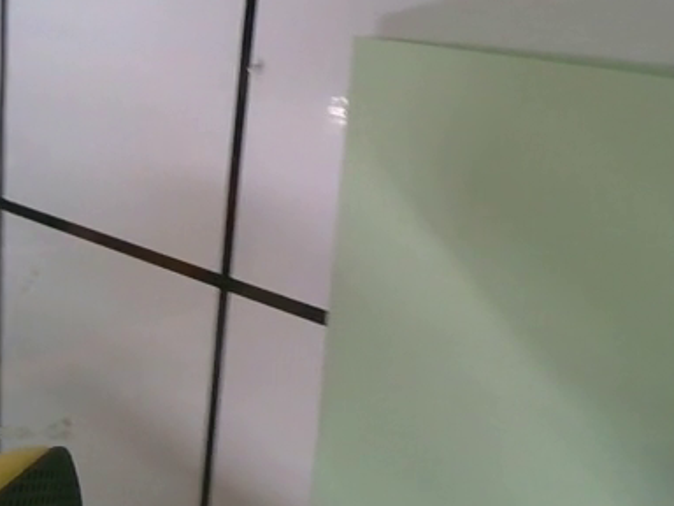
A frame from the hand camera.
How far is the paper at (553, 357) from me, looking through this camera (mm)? 140 millimetres.
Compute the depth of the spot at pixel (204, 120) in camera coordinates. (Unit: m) 0.181 metres.
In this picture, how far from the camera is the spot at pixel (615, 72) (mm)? 125 millimetres.
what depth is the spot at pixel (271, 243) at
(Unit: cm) 17.5 centimetres.
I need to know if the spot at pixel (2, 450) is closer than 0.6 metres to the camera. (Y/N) Y.
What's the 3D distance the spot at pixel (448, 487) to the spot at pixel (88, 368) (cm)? 12.3 centimetres.
